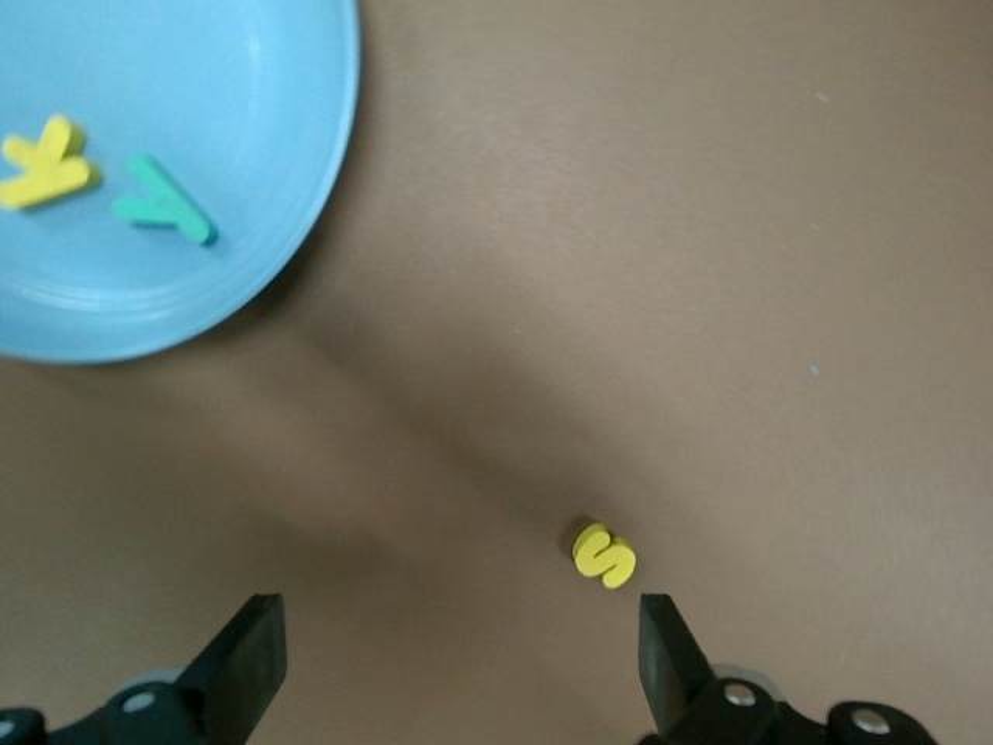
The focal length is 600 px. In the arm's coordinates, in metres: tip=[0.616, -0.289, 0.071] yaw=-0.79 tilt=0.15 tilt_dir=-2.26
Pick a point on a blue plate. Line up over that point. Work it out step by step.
Blue plate: pixel (236, 92)
Where the gripper would land: (472, 489)
Error right in the image ≈ -0.074 m
Error up in the image ≈ 0.147 m
Image right, in the arm's axes = (cos(yaw), sin(yaw)) = (cos(-0.79), sin(-0.79)) = (0.704, -0.710)
Image up, in the arm's axes = (-sin(yaw), cos(yaw)) = (0.710, 0.704)
Move = error right · image right + error up · image up = -0.074 · (0.704, -0.710) + 0.147 · (0.710, 0.704) = (0.052, 0.156) m
Target = tip + move = (0.616, -0.289) + (0.052, 0.156) = (0.668, -0.133) m
Length of the move = √(0.052² + 0.156²) = 0.164 m
Lined up before the move (within 0.02 m)? 0.164 ≥ 0.02, so no
